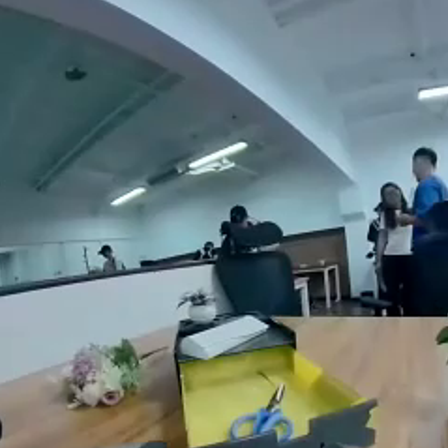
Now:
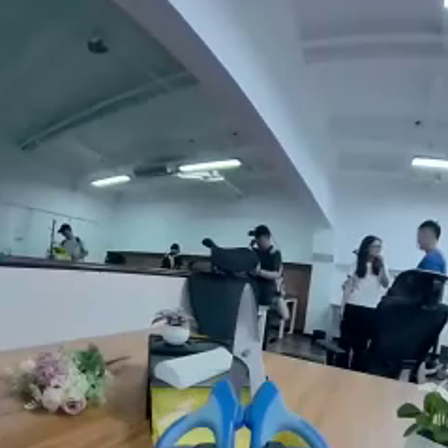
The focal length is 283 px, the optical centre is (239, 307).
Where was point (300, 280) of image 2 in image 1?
[337, 245]
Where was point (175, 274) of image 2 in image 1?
[201, 263]
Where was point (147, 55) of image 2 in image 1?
[125, 67]
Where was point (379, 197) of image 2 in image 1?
[396, 142]
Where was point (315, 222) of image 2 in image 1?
[337, 182]
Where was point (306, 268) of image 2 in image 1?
[340, 232]
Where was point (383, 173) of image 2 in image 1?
[393, 115]
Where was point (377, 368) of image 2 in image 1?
[426, 311]
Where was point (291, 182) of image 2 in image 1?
[303, 150]
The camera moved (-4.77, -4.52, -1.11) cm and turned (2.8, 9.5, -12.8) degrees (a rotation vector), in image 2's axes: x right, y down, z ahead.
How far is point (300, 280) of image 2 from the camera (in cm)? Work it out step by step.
In image 1: (337, 245)
Lens distortion: small
Without the rotation = (337, 245) rotated by (-2.8, -9.5, 12.8) degrees = (296, 279)
Parallax in x = 296 - 300 = -4 px, too small to triangulate
Estimated depth ≈ 518.1 cm
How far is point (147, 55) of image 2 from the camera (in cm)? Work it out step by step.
In image 1: (125, 67)
Lens distortion: too large to triangulate
Estimated depth ≈ 244.7 cm
